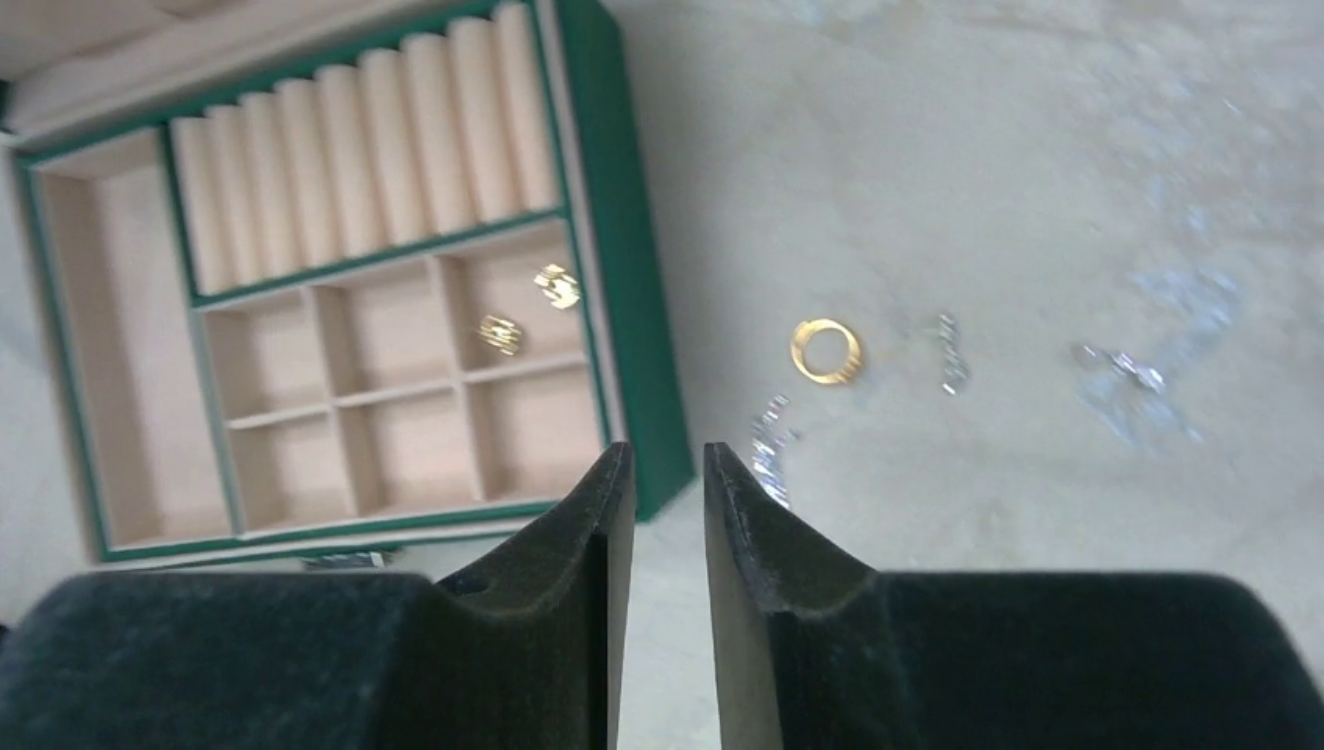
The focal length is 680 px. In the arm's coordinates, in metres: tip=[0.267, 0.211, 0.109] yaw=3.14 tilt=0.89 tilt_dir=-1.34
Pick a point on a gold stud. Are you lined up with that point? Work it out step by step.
Gold stud: at (553, 280)
Where the gripper would land if it went straight down: (744, 418)
Offset right in the picture ~ -0.053 m
Offset up in the picture ~ 0.047 m
Picture right, in the arm's axes = (cos(yaw), sin(yaw)) = (cos(3.14), sin(3.14)) = (-1.000, 0.002)
Picture up, in the arm's axes = (-sin(yaw), cos(yaw)) = (-0.002, -1.000)
Move = offset right * picture right + offset up * picture up = -0.053 * (-1.000, 0.002) + 0.047 * (-0.002, -1.000) = (0.053, -0.047) m
Target = tip + move = (0.267, 0.211) + (0.053, -0.047) = (0.320, 0.164) m
Distance to move = sqrt(0.053**2 + (-0.047)**2) = 0.071 m
Lined up (within 0.02 m)? 0.071 >= 0.02, so no
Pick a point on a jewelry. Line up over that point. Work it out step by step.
Jewelry: at (811, 327)
Where the gripper would land if it went straight down: (744, 418)
Offset right in the picture ~ 0.023 m
Offset up in the picture ~ 0.033 m
Picture right, in the arm's axes = (cos(yaw), sin(yaw)) = (cos(3.14), sin(3.14)) = (-1.000, 0.002)
Picture up, in the arm's axes = (-sin(yaw), cos(yaw)) = (-0.002, -1.000)
Move = offset right * picture right + offset up * picture up = 0.023 * (-1.000, 0.002) + 0.033 * (-0.002, -1.000) = (-0.023, -0.033) m
Target = tip + move = (0.267, 0.211) + (-0.023, -0.033) = (0.244, 0.178) m
Distance to move = sqrt((-0.023)**2 + (-0.033)**2) = 0.040 m
Already lined up (within 0.02 m)? 0.040 >= 0.02, so no
